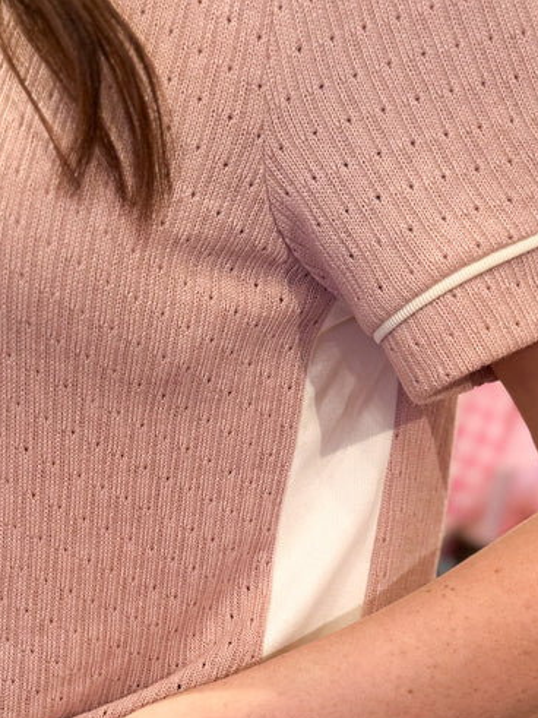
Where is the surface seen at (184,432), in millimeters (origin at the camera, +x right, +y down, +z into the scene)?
(-37, 32, 542)

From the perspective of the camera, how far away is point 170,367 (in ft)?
1.72

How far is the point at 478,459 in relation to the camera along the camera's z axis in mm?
2484

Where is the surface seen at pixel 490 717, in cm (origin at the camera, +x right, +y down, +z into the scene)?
(9, 15, 50)

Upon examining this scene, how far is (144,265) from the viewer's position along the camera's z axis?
0.51 m

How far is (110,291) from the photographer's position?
513mm

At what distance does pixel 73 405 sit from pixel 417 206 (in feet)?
0.55

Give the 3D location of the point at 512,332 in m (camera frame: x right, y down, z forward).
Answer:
(0.09, -0.01, 0.48)

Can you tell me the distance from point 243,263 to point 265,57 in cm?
8

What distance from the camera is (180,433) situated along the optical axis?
0.54 metres

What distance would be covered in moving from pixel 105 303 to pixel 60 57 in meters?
0.10

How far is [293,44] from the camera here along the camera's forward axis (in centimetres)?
50

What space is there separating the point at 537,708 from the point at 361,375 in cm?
18

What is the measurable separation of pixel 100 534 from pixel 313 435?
110 millimetres

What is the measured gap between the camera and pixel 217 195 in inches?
20.1

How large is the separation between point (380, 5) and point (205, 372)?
16 centimetres

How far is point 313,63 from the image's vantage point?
50 centimetres

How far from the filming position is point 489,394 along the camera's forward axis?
2.51 meters
